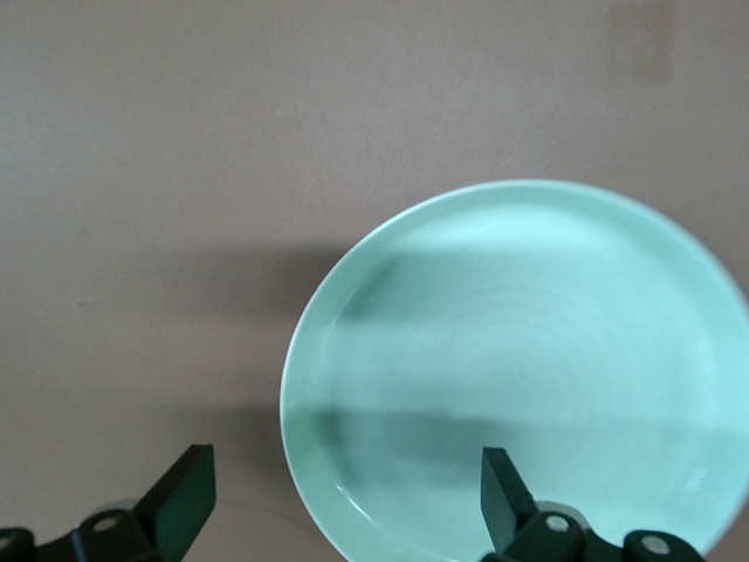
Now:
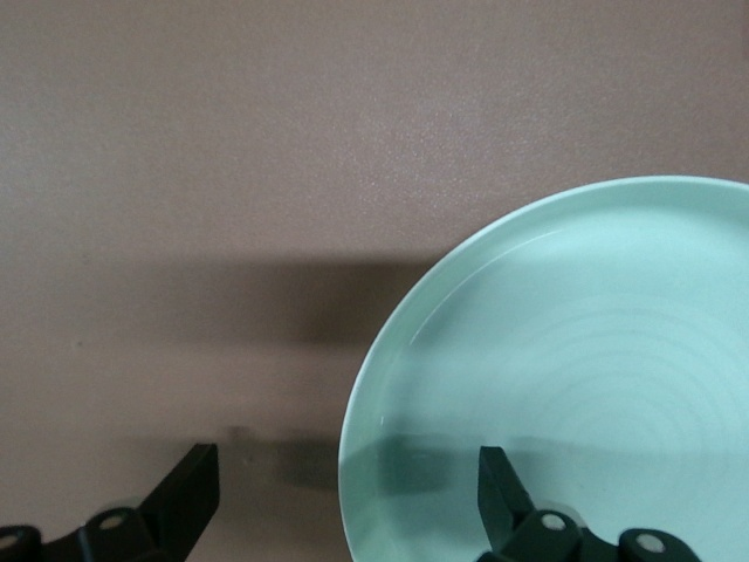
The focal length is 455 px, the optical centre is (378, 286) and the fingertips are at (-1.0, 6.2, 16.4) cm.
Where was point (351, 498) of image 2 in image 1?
[294, 446]
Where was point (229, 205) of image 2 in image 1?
[199, 195]
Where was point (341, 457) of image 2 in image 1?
[281, 412]
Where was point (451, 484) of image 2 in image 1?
[377, 437]
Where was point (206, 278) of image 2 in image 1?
[181, 253]
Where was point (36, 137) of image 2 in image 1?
[44, 135]
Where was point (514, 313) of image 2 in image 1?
[420, 289]
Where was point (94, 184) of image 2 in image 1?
[91, 175]
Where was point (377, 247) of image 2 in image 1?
[316, 232]
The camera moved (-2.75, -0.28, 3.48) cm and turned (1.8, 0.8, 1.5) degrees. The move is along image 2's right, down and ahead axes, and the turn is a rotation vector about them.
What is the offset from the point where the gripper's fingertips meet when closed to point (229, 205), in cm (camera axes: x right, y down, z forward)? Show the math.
Match in image 1: (199, 195)
Lens distortion: small
With the camera's turn undone = (199, 195) rotated by (-1.8, -0.8, -1.5) degrees = (191, 214)
Parallax in x = 191 − 229 = -38 px
Pixels from centre = 191 − 378 = -187 px
Depth = (focal length × move right − pixels from centre × move ahead) ÷ parallax = (455 × (-2.75) − (-187) × 3.48) ÷ (-38) = (-1251.25 − (-650.76)) ÷ (-38) = -600.49 ÷ (-38) = 15.8 cm
Right of the camera = (x − centre x) × depth ÷ focal length = (229 − 378) × 15.8 ÷ 455 = -5.2 cm
Down from the camera = (y − centre y) × depth ÷ focal length = (205 − 286) × 15.8 ÷ 455 = -2.8 cm
Offset = (right, down, depth) − fingertips = (-5.2, -2.8, 15.8) − (-1.0, 6.2, 16.4) = (-4.2, -9.0, -0.6) cm
Between the fingers? no
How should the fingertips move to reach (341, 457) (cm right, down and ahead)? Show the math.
Match in image 1: (281, 412)
Lens distortion: small
With the camera's turn undone = (281, 412) rotated by (-1.8, -0.8, -1.5) degrees = (277, 431)
Parallax in x = 277 − 341 = -64 px
Pixels from centre = 277 − 378 = -101 px
Depth = (focal length × move right − pixels from centre × move ahead) ÷ parallax = (455 × (-2.75) − (-101) × 3.48) ÷ (-64) = (-1251.25 − (-351.48)) ÷ (-64) = -899.77 ÷ (-64) = 14.1 cm
Right of the camera = (x − centre x) × depth ÷ focal length = (341 − 378) × 14.1 ÷ 455 = -1.1 cm
Down from the camera = (y − centre y) × depth ÷ focal length = (457 − 286) × 14.1 ÷ 455 = 5.3 cm
Offset = (right, down, depth) − fingertips = (-1.1, 5.3, 14.1) − (-1.0, 6.2, 16.4) = (-0.1, -0.9, -2.3) cm
Between the fingers? maybe
